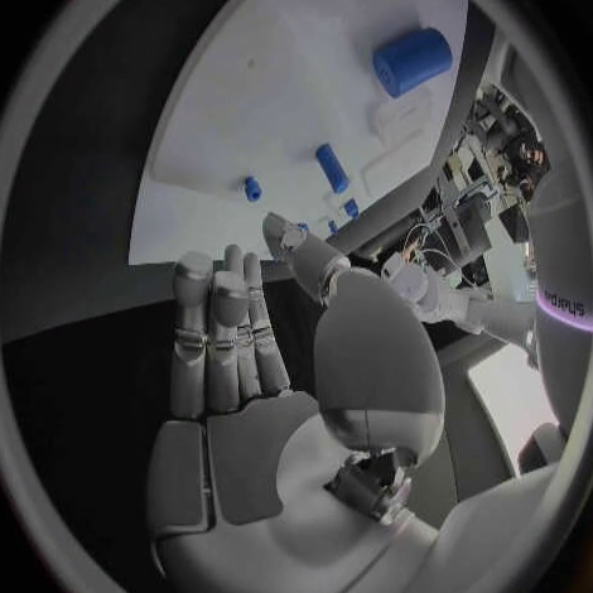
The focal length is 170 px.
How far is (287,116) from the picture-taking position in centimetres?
9.7

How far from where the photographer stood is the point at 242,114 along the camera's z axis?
78mm

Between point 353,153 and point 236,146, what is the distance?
14.3 centimetres

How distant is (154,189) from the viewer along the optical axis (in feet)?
0.28

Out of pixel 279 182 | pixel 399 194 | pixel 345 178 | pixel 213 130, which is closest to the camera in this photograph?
pixel 213 130

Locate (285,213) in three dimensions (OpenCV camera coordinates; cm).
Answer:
(-1.5, -9.3, 22.7)

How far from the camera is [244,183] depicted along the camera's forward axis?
132 mm

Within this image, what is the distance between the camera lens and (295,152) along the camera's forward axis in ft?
0.43

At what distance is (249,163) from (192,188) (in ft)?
0.16

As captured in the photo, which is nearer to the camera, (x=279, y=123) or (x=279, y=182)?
(x=279, y=123)

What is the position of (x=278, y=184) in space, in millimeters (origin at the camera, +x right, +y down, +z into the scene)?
(-19, -94, 164)

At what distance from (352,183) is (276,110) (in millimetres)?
175

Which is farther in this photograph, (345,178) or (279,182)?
(279,182)

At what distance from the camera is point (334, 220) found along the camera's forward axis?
32.7 cm

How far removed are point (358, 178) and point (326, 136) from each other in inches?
4.51

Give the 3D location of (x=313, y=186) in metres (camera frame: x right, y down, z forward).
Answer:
(0.022, -0.112, 0.197)

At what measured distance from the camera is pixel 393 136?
0.518 ft

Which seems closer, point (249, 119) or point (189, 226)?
point (249, 119)

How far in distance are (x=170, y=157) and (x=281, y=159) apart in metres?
0.09

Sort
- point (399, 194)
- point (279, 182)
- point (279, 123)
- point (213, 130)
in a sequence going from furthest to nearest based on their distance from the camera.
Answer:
point (399, 194)
point (279, 182)
point (279, 123)
point (213, 130)

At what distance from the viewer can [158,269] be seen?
179mm

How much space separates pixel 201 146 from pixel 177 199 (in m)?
0.05

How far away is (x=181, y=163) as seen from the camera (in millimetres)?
81
